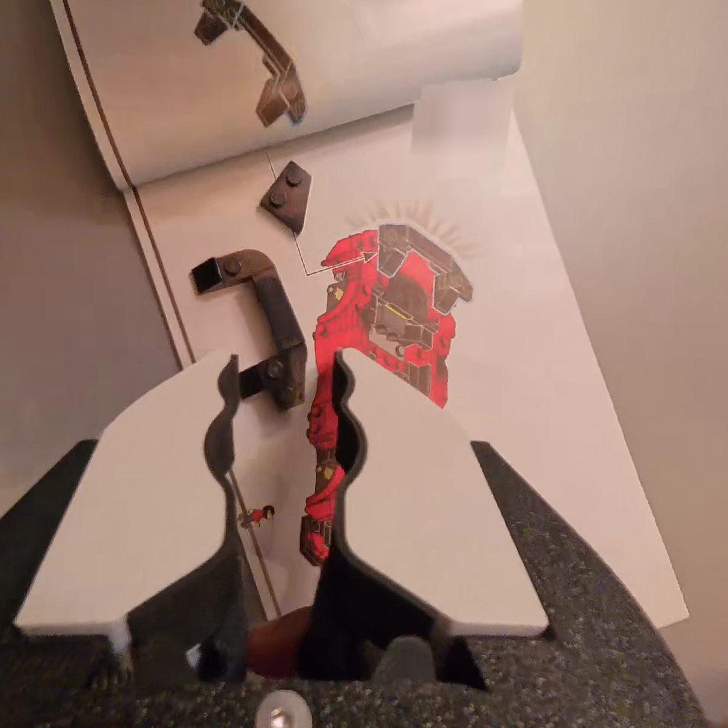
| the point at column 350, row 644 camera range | 142 mm |
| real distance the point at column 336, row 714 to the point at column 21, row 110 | 177 mm |
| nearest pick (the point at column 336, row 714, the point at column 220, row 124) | The point at column 336, row 714 |
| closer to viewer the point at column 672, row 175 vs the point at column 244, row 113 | The point at column 244, row 113 |
